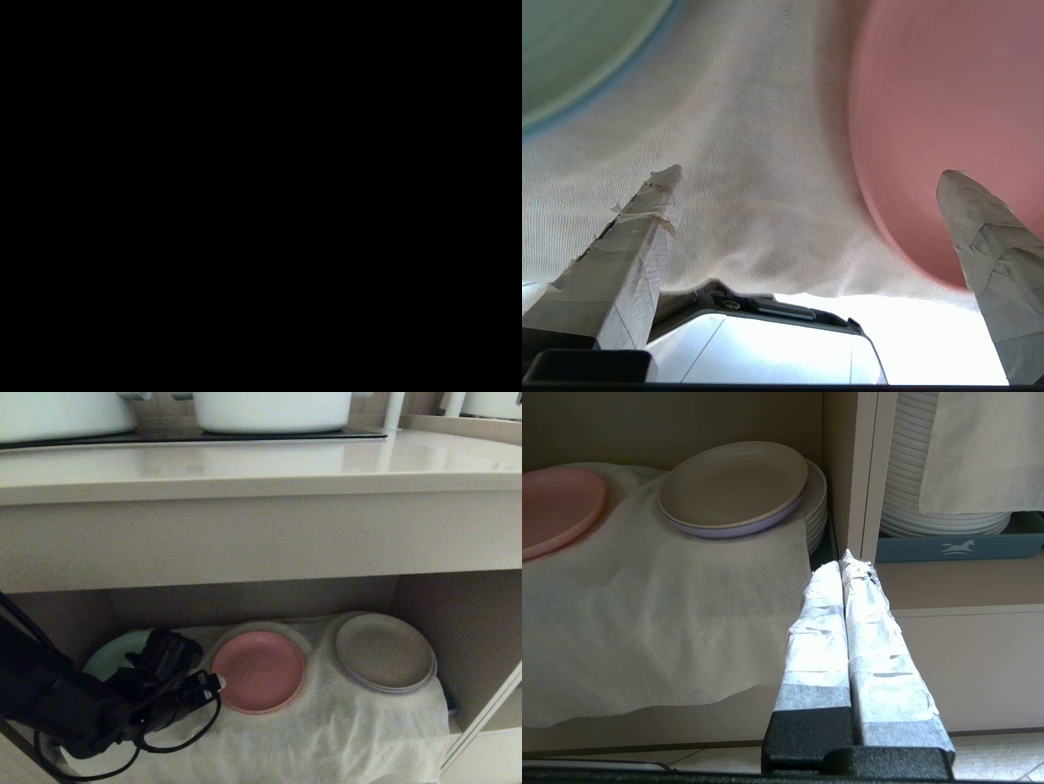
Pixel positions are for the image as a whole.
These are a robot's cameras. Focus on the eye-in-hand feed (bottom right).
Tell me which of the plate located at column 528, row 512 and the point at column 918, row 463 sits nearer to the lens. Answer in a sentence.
When the plate located at column 528, row 512 and the point at column 918, row 463 are compared by distance to the camera, the closer is the point at column 918, row 463.
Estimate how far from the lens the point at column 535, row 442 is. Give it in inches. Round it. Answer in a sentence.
The z-distance from the camera to the point at column 535, row 442 is 24 in.
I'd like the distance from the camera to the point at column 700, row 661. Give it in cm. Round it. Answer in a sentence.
The depth of the point at column 700, row 661 is 44 cm.
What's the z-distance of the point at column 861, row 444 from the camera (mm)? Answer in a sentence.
In this image, the depth of the point at column 861, row 444 is roughly 271 mm.
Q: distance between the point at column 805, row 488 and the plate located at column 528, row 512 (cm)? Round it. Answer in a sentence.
Measured point to point, the point at column 805, row 488 and the plate located at column 528, row 512 are 38 cm apart.
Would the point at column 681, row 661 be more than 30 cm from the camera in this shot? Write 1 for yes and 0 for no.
1
